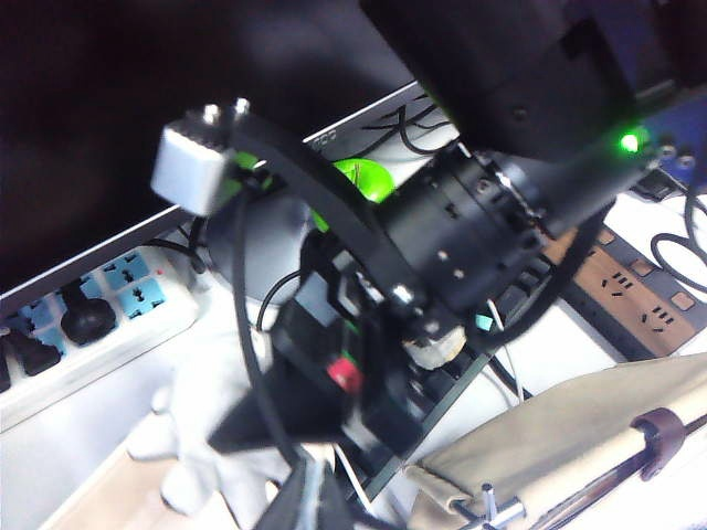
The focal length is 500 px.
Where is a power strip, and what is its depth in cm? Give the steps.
Location: (622, 293)
Opposite edges: (606, 337), (661, 269)
Size in pixels = sqrt((661 - 606)^2 + (337 - 269)^2) = 87 px
Actual size ≈ 7.8 cm
Distance from the camera = focal length * actual size / size in pixels = 500 * 7.8 / 87 = 44.8 cm
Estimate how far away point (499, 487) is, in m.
0.250
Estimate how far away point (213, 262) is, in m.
0.483
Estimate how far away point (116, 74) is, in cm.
26.5
